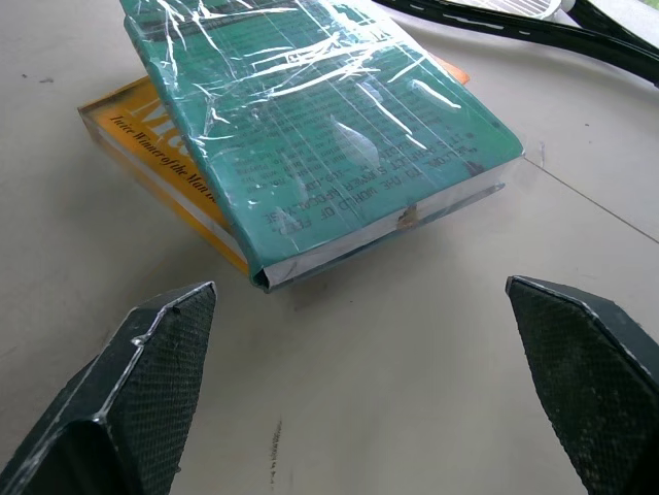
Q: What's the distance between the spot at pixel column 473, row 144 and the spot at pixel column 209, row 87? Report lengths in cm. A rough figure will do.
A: 11
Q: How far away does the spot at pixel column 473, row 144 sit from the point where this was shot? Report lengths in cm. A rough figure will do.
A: 16
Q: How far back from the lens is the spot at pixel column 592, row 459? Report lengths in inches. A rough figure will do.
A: 3
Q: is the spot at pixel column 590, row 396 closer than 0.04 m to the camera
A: no
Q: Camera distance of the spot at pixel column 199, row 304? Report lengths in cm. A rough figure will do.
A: 9
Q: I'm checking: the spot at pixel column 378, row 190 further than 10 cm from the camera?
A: yes
